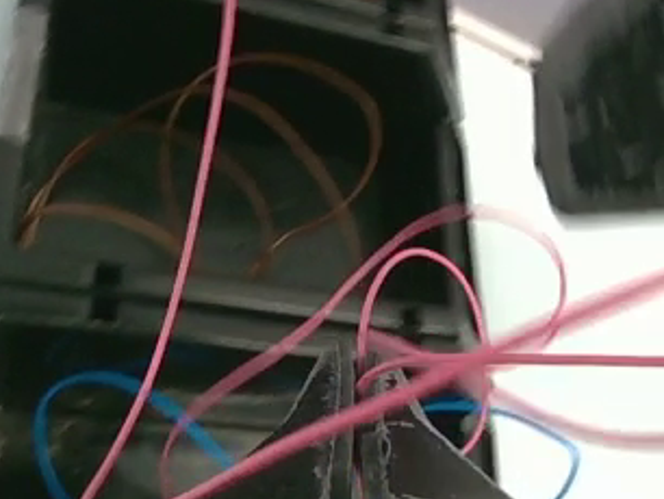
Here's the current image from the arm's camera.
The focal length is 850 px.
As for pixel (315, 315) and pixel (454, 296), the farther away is pixel (454, 296).
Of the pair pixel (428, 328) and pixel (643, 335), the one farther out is pixel (643, 335).
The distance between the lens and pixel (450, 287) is 28.7 cm.
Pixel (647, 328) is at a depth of 39.5 cm.
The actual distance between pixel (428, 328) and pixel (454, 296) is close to 2.9 cm.
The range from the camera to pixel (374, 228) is 34.9 cm.
